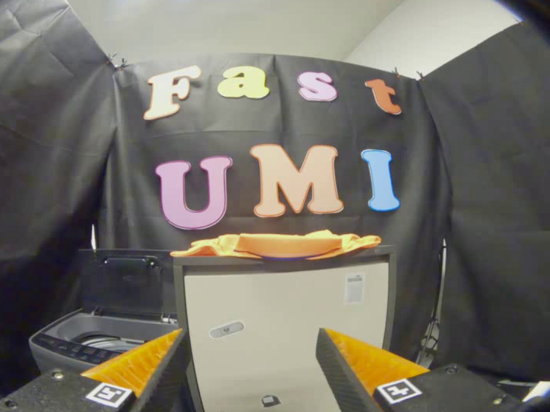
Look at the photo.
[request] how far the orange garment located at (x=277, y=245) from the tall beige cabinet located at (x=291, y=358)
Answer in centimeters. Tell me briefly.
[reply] Looks like 24.2 cm.
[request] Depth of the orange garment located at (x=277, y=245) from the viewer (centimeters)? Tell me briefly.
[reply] Maybe 36.5 cm.
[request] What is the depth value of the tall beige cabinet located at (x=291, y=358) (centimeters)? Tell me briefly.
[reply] 36.8 cm.
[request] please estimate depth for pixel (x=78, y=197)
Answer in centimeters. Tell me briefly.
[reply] Approximately 65.3 cm.
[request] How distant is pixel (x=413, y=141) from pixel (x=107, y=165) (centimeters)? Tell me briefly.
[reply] Best guess: 134.5 cm.
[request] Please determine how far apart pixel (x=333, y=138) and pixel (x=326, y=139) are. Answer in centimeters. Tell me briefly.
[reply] Around 3.4 cm, point to point.
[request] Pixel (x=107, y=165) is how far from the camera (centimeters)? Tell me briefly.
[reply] Estimated at 81.8 cm.
